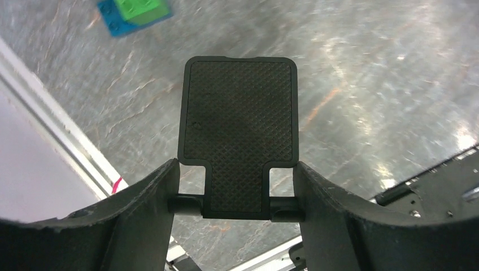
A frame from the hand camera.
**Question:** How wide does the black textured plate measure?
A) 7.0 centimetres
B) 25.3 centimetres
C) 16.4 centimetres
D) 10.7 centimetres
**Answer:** A

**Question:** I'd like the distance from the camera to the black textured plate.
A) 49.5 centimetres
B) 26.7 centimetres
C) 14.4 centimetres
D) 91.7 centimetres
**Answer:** C

